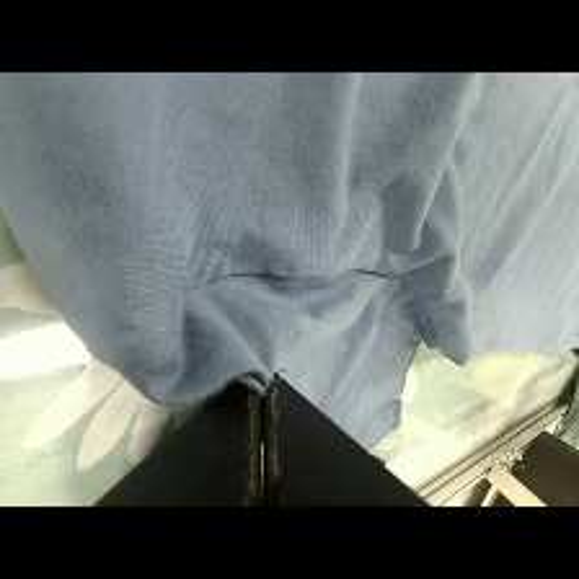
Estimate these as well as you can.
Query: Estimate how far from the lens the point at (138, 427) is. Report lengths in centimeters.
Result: 20.1 cm
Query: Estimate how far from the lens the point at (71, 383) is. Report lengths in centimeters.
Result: 17.3 cm
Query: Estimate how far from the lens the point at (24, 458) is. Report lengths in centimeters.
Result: 17.4 cm
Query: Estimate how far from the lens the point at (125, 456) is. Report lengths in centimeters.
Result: 20.4 cm
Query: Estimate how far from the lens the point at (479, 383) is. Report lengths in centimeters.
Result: 46.1 cm
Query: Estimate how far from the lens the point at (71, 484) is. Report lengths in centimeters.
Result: 19.2 cm
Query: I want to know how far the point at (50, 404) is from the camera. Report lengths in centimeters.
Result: 17.1 cm
